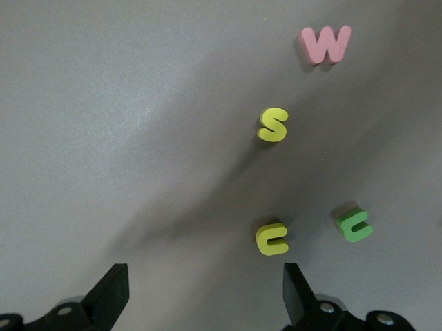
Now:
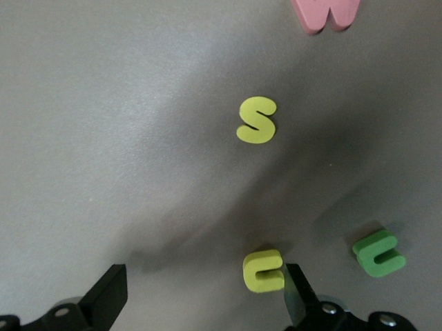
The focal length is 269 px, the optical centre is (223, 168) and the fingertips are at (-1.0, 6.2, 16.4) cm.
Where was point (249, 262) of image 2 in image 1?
[262, 232]
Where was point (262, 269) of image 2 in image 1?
[271, 237]
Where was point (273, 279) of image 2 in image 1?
[279, 245]
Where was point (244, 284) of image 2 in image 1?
[257, 249]
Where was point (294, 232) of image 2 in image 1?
[295, 209]
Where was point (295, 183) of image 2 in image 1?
[298, 171]
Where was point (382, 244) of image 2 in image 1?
[357, 217]
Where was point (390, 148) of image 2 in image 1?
[366, 149]
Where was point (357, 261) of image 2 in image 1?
[339, 230]
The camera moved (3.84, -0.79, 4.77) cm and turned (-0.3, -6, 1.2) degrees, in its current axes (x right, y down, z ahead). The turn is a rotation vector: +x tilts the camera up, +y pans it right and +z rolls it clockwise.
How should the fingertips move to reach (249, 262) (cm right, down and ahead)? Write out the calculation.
Match in image 1: (262, 232)
Lens distortion: small
Corrected for the turn = (262, 232) rotated by (0.3, 6, -1.2) degrees = (293, 231)
Shift in x = 293 - 249 = 44 px
Pixels from centre = 293 - 223 = 70 px
Depth = (focal length * move right - pixels from centre * move ahead) / shift = (269 * 3.84 - 70 * 4.77) / 44 = (1032.96 - 333.9) / 44 = 699.06 / 44 = 15.9 cm
Right of the camera = (x - centre x) * depth / focal length = (249 - 223) * 15.9 / 269 = 1.5 cm
Down from the camera = (y - centre y) * depth / focal length = (262 - 168) * 15.9 / 269 = 5.6 cm
Offset = (right, down, depth) - fingertips = (1.5, 5.6, 15.9) - (-1.0, 6.2, 16.4) = (2.5, -0.6, -0.5) cm
Between the fingers? maybe
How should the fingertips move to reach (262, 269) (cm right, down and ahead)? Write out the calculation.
Match in image 1: (271, 237)
Lens distortion: small
Corrected for the turn = (271, 237) rotated by (0.3, 6, -1.2) degrees = (302, 236)
Shift in x = 302 - 262 = 40 px
Pixels from centre = 302 - 223 = 79 px
Depth = (focal length * move right - pixels from centre * move ahead) / shift = (269 * 3.84 - 79 * 4.77) / 40 = (1032.96 - 376.83) / 40 = 656.13 / 40 = 16.4 cm
Right of the camera = (x - centre x) * depth / focal length = (262 - 223) * 16.4 / 269 = 2.4 cm
Down from the camera = (y - centre y) * depth / focal length = (269 - 168) * 16.4 / 269 = 6.2 cm
Offset = (right, down, depth) - fingertips = (2.4, 6.2, 16.4) - (-1.0, 6.2, 16.4) = (3.4, 0.0, 0.0) cm
Between the fingers? maybe
